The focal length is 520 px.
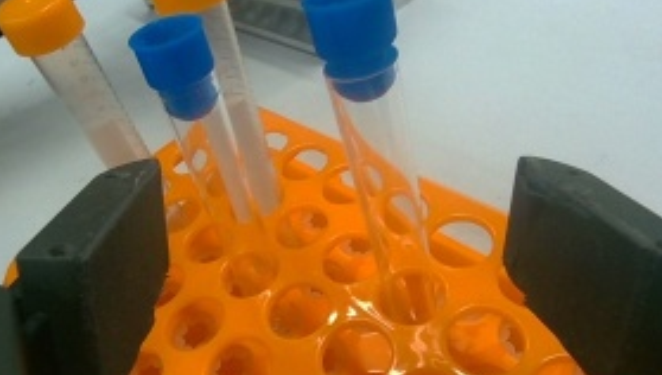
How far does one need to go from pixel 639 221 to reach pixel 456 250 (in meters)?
0.08

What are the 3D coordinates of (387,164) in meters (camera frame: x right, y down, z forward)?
(0.012, -0.005, 0.112)

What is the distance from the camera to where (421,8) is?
35.5 cm

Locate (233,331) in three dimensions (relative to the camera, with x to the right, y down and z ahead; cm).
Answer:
(-2.8, 4.0, 14.3)

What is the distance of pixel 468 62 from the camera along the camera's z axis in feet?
0.98

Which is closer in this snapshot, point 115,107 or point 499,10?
point 115,107

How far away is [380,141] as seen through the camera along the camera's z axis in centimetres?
10.8

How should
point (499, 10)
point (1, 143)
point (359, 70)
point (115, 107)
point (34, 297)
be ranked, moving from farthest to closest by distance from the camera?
point (1, 143) > point (499, 10) > point (115, 107) > point (359, 70) > point (34, 297)

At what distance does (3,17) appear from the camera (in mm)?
133

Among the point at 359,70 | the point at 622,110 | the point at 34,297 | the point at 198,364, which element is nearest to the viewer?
the point at 34,297

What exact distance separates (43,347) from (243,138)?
97 millimetres

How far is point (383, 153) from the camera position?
0.359 feet

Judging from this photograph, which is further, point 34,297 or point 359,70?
point 359,70

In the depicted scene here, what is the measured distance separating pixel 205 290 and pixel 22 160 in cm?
25.3

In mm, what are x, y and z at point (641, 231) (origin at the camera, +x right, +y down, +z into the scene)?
(43, 6, 74)

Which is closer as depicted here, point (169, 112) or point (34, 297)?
point (34, 297)

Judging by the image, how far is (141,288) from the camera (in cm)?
8.6

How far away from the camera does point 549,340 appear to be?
12.4 centimetres

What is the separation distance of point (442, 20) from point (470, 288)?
0.24 meters

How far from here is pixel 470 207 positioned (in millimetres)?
157

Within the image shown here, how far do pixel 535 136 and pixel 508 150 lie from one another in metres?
0.01

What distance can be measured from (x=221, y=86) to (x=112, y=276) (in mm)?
82

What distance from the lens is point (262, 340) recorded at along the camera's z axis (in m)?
0.14
